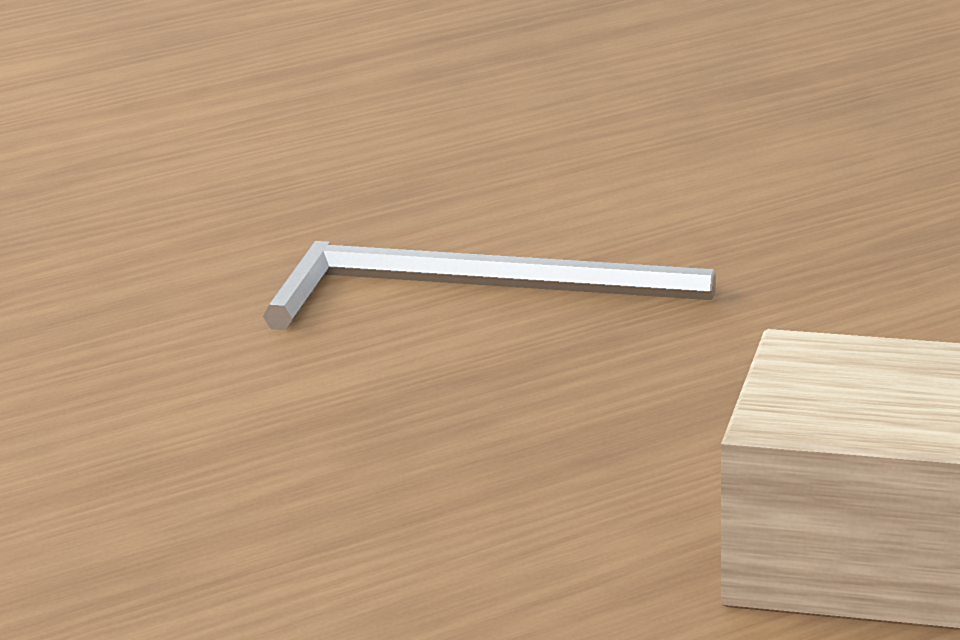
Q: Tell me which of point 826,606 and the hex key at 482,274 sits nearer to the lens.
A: Point 826,606.
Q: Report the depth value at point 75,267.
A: 61.4 centimetres.
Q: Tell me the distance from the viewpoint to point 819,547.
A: 46.6 centimetres.
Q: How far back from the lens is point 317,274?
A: 59.7 centimetres.
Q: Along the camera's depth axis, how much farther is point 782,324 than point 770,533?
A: 10.8 centimetres.
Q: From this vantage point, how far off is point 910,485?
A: 45.7 centimetres.
